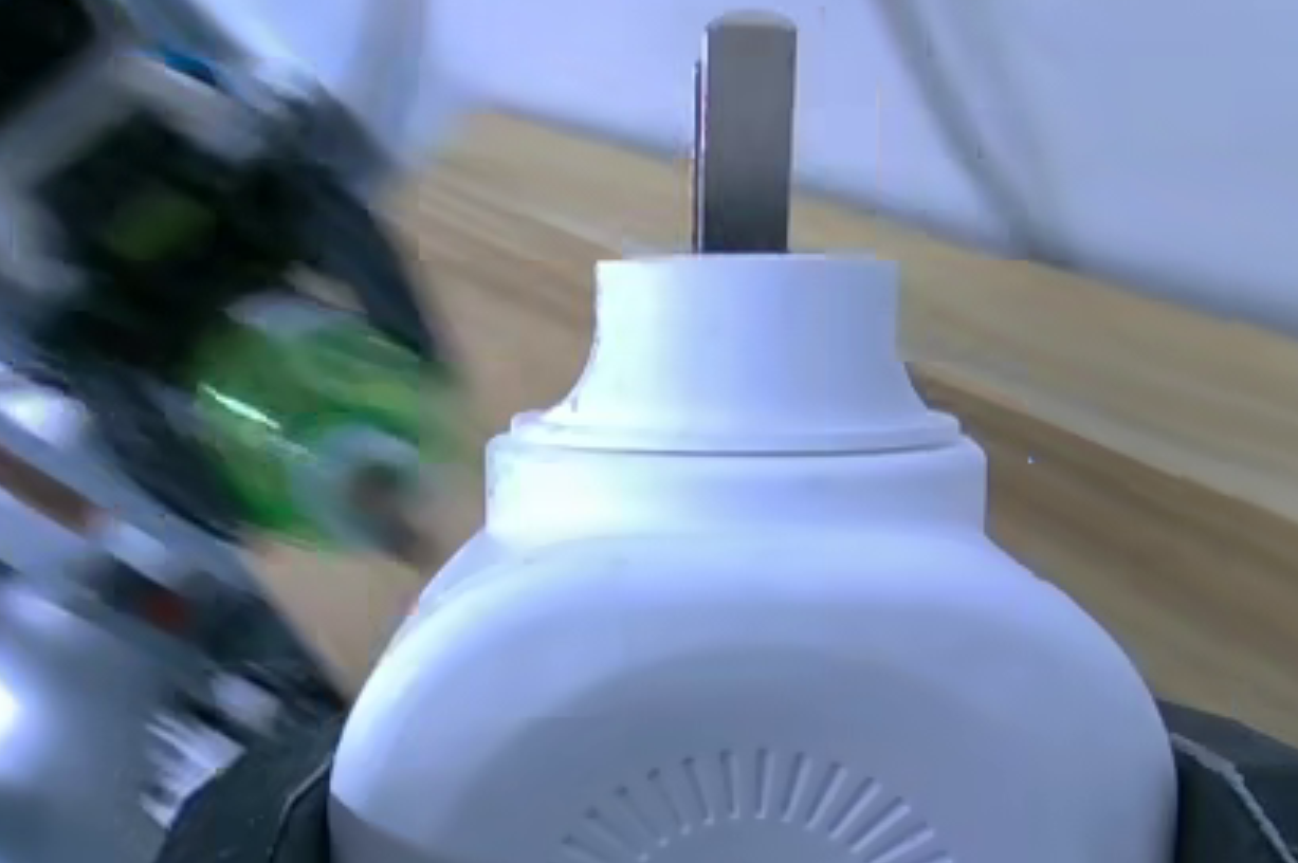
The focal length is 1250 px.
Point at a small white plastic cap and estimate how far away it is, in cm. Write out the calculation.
Position in the image: (725, 353)
Edge pixels: (737, 255), (737, 452)
Apparent size = 452 - 255 = 197 px
Actual size: about 1.3 cm
Distance from the camera = focal length * actual size / apparent size = 1250 * 1.3 / 197 = 8.2 cm
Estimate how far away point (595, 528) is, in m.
0.082
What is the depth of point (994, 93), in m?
0.394
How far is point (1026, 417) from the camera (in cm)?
41.0
